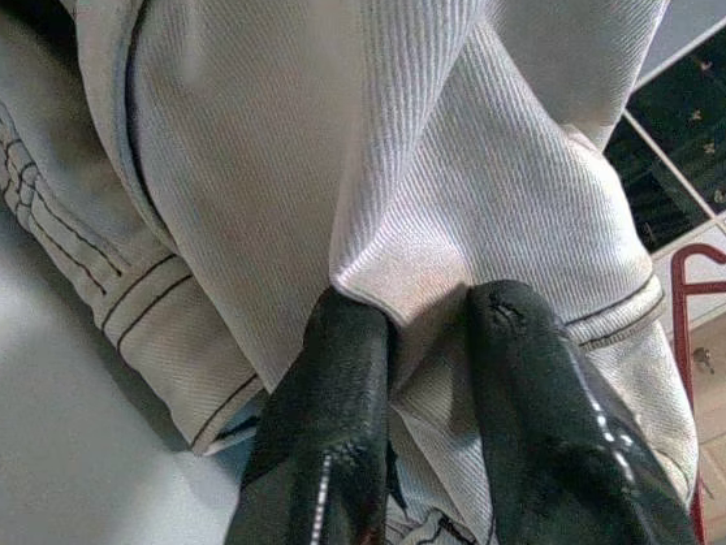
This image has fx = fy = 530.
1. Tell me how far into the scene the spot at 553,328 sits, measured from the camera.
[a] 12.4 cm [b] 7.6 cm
[b] 7.6 cm
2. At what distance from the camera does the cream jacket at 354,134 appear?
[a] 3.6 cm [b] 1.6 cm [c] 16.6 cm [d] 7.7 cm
[d] 7.7 cm
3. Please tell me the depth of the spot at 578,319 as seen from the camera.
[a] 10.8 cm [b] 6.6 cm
[a] 10.8 cm
